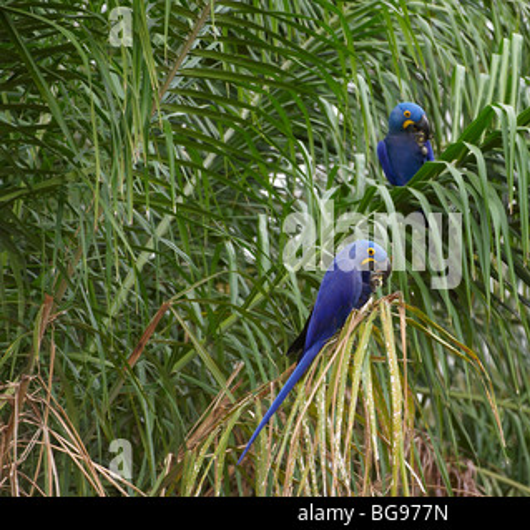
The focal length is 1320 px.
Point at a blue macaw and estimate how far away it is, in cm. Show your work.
Location: (333, 309)
Endpoints: (240, 462), (374, 243)
Span in pixels = sqrt((374 - 240)^2 + (462 - 243)^2) = 257 px
Actual span: about 88.0 cm
Depth = focal length * actual span / span in pixels = 1320 * 88.0 / 257 = 452.0 cm
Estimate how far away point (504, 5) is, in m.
6.145
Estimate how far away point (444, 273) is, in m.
4.671
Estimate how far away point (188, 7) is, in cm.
475.6
